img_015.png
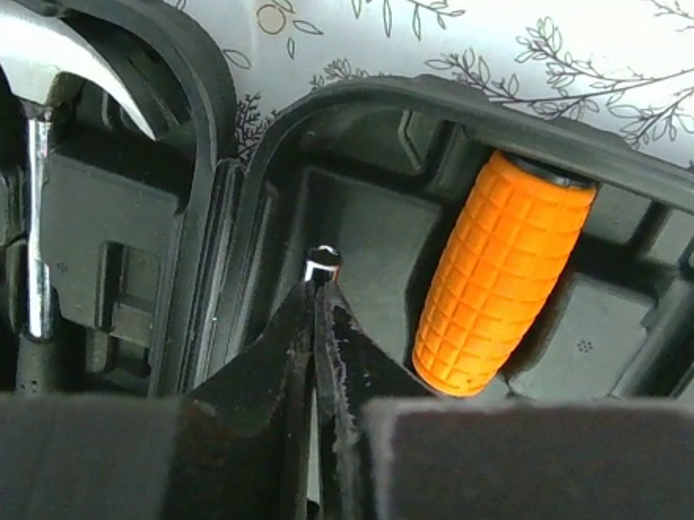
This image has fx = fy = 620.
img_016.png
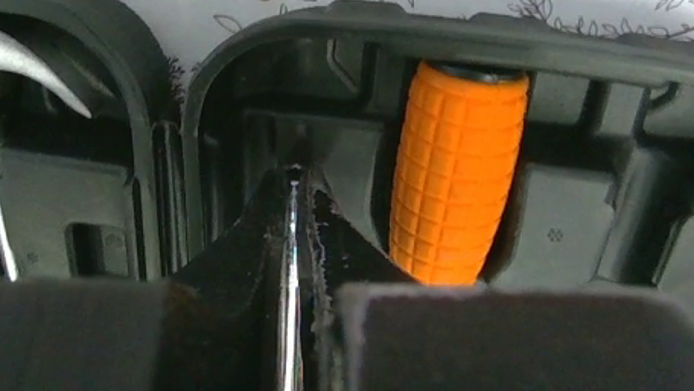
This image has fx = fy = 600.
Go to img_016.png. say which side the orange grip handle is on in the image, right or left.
right
